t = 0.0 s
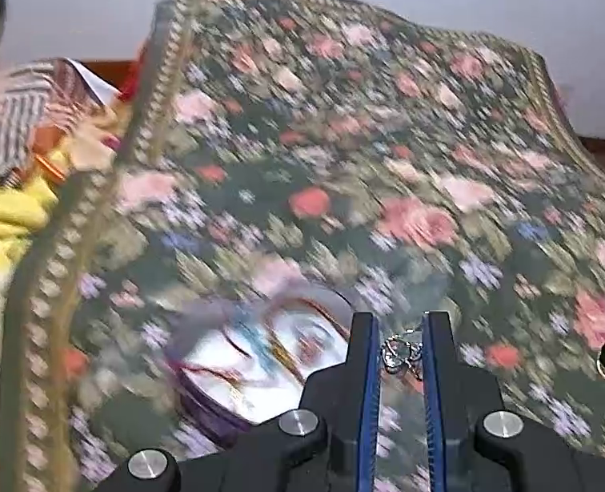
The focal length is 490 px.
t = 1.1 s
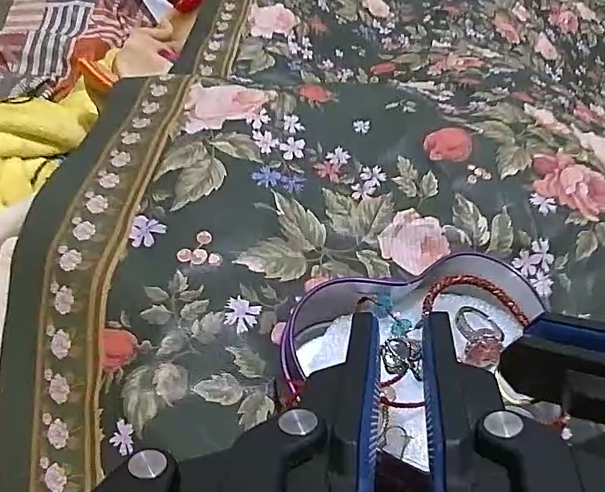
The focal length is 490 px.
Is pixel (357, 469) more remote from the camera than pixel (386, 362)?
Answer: No
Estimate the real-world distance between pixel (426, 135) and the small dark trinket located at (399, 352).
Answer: Best guess: 5.7 inches.
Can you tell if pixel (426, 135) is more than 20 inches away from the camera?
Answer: No
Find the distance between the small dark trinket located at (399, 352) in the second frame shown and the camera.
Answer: It's about 6.5 inches away.
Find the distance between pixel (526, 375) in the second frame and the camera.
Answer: It's about 4.9 inches away.
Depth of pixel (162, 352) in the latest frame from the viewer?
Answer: I'd say 6.9 inches.
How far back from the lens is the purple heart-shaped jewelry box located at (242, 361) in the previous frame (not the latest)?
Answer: 9.7 inches, roughly.
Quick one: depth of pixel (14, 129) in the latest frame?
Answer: Maybe 12.4 inches.
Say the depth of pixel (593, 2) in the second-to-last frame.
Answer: Roughly 57.2 inches.
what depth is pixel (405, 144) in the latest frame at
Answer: 10.4 inches from the camera.
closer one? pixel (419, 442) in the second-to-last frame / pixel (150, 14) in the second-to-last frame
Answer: The nearer one is pixel (419, 442) in the second-to-last frame.
